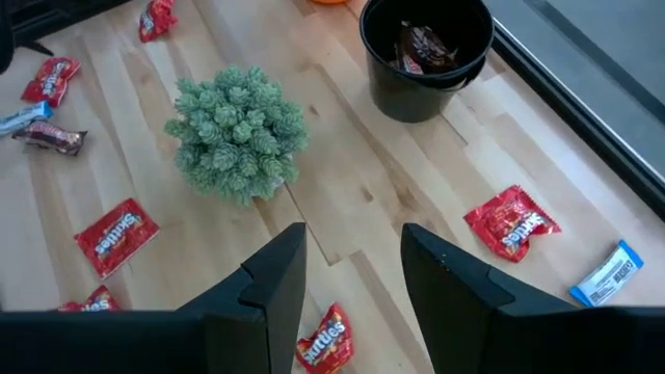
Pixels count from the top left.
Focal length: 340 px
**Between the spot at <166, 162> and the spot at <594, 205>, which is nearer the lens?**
The spot at <594, 205>, by the look of it.

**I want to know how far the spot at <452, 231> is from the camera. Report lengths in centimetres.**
I'd say 39.6 cm.

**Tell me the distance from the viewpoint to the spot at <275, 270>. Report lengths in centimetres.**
Somewhere near 7.3 cm.

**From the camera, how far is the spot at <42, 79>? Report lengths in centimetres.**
The camera is 50.9 cm from the spot at <42, 79>.

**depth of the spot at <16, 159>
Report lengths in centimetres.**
About 47.2 cm from the camera.

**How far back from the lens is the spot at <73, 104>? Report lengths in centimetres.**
Estimated at 50.2 cm.

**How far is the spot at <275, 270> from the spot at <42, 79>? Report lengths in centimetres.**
About 63.6 cm.

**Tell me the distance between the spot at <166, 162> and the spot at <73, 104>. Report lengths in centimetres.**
Best guess: 19.5 cm.

